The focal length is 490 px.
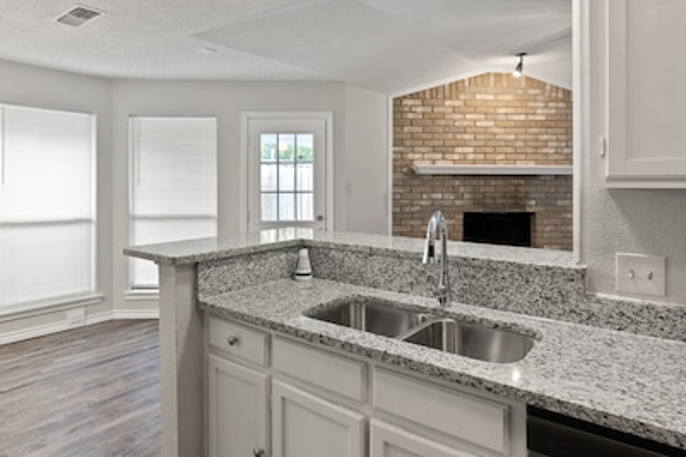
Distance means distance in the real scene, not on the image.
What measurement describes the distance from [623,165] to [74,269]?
4519 mm

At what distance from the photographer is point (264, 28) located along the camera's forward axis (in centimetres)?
333

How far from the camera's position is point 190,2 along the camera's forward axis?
2.70 meters

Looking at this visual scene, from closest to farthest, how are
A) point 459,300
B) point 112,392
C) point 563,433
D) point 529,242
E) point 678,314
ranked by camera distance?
point 563,433 < point 678,314 < point 459,300 < point 112,392 < point 529,242

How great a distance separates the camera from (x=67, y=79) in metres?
4.21

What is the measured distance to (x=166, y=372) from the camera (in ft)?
6.37

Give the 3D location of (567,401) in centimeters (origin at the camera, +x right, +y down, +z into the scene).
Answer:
(48, 37, 117)

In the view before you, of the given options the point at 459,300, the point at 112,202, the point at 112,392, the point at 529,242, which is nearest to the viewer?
the point at 459,300

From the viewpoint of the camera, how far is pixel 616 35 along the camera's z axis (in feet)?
4.30

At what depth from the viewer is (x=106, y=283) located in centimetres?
469

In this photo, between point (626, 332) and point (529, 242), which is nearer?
point (626, 332)

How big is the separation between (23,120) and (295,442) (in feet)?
12.4

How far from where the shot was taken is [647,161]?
1314mm

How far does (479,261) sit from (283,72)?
3342 mm

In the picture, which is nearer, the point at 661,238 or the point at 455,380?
the point at 455,380

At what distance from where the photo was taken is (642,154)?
4.33 ft

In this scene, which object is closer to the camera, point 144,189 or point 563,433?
point 563,433

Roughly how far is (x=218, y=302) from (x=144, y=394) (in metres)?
1.63

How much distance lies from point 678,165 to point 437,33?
3055 millimetres

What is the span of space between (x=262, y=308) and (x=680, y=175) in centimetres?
131

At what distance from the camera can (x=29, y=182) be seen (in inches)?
158

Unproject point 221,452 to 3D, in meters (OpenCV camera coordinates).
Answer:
(-0.49, 0.88, 1.97)

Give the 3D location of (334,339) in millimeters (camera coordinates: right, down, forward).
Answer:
(-35, 334, 1528)
